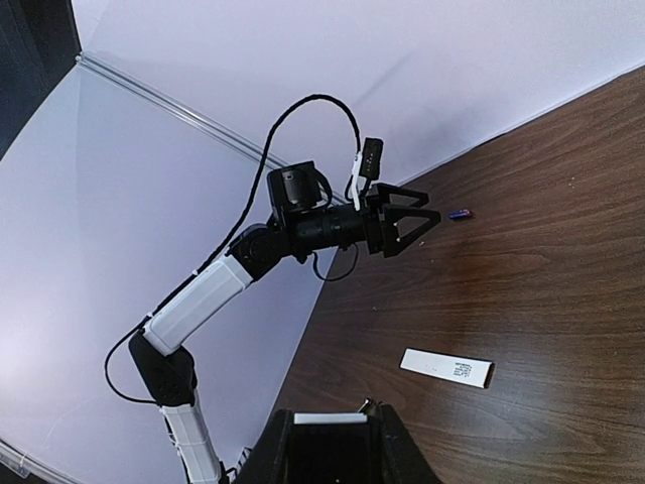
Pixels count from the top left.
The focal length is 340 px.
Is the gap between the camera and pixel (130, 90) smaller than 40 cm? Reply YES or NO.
NO
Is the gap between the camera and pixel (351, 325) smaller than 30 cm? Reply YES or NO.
NO
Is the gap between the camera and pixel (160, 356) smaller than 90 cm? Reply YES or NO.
YES
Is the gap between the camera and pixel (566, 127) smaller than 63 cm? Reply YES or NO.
YES
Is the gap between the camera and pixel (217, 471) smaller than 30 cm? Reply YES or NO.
NO
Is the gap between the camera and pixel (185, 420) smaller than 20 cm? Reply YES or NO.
NO
